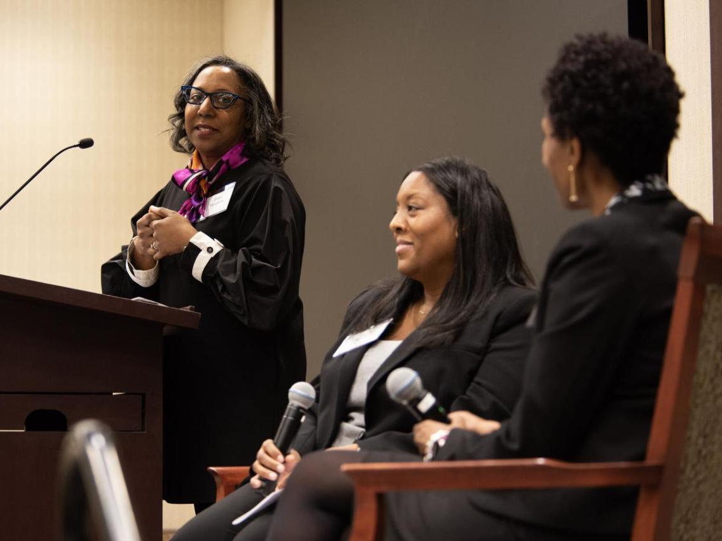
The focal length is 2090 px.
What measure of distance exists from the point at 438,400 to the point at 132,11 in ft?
25.5

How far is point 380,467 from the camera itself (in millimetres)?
3102

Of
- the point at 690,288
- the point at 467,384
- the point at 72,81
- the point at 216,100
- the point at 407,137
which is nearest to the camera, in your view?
the point at 690,288

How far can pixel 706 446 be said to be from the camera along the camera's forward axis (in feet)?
10.2

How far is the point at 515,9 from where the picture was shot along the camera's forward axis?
691 cm

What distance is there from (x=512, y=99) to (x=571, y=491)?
393 cm

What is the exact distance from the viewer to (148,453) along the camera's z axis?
5.51 metres

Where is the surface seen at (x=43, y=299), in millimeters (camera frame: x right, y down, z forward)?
(-802, 73, 5271)

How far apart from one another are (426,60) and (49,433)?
125 inches

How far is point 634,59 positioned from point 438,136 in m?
4.59

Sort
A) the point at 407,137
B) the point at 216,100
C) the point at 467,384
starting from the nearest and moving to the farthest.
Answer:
the point at 467,384
the point at 216,100
the point at 407,137

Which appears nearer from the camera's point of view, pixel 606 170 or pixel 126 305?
pixel 606 170

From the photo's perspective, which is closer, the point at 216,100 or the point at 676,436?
the point at 676,436

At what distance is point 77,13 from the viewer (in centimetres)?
1163

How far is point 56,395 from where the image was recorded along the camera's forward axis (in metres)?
5.39

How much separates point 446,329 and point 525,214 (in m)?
2.23

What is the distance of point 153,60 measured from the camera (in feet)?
38.8

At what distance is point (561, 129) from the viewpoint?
10.9 ft

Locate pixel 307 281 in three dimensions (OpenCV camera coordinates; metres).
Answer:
(-0.25, 0.05, 10.00)

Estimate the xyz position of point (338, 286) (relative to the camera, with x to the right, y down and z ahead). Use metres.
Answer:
(-0.10, 0.07, 9.39)

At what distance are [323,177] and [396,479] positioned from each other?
6710mm

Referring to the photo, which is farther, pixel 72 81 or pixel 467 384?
pixel 72 81

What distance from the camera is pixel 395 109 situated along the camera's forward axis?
851cm
